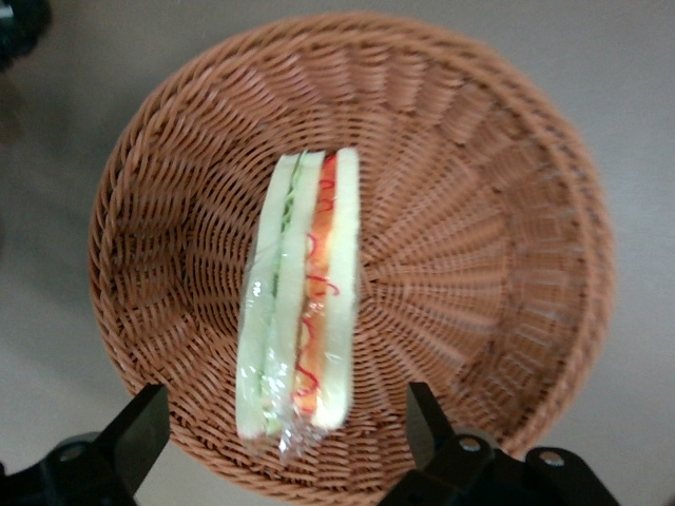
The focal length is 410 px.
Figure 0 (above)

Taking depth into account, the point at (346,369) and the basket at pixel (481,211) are 13.6 centimetres apart.
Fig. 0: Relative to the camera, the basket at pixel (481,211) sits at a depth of 25.1 centimetres.
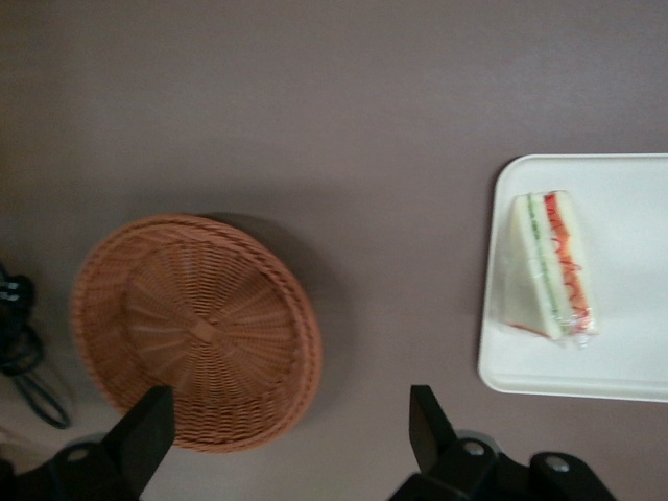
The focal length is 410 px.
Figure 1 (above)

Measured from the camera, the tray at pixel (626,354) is 44.0 centimetres away.
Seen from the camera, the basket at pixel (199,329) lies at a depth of 48.6 centimetres.
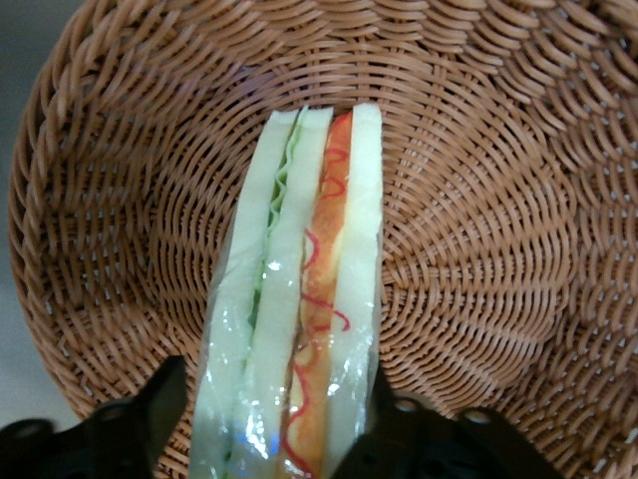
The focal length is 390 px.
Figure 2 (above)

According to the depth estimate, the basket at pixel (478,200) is 17.5 centimetres from the camera.
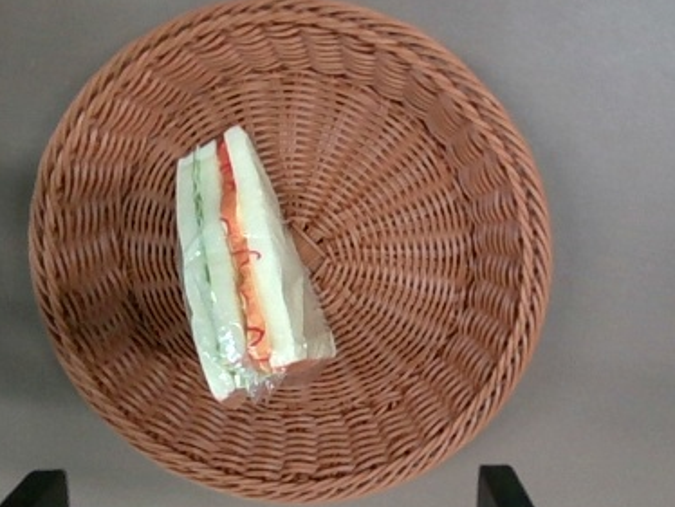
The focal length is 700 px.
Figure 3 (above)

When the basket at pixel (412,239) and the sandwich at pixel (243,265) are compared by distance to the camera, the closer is the sandwich.
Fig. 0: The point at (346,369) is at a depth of 17.7 centimetres.
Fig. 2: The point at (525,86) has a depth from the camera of 15.3 centimetres.
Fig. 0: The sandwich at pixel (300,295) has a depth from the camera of 18.9 centimetres.
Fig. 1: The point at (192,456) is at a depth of 56.9 centimetres.
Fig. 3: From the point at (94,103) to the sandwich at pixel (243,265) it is 12.1 centimetres.
